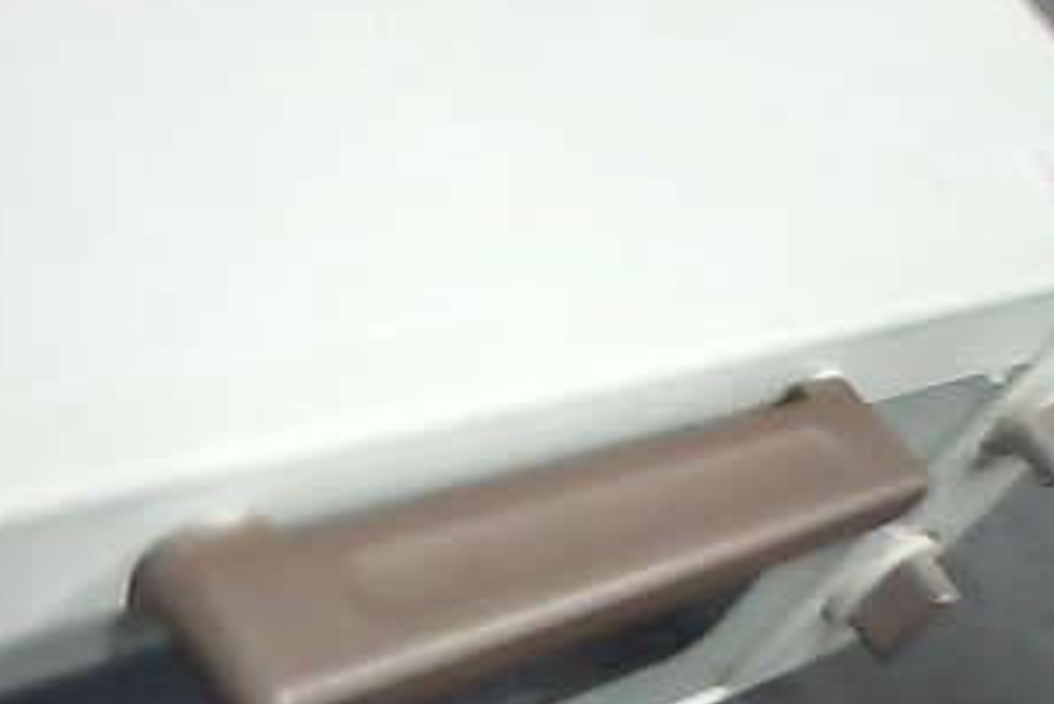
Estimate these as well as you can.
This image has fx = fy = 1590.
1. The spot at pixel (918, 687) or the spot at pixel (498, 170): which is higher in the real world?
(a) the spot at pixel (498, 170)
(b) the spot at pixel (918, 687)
a
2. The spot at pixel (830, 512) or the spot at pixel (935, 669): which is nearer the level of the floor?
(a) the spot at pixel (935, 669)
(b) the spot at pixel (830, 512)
a
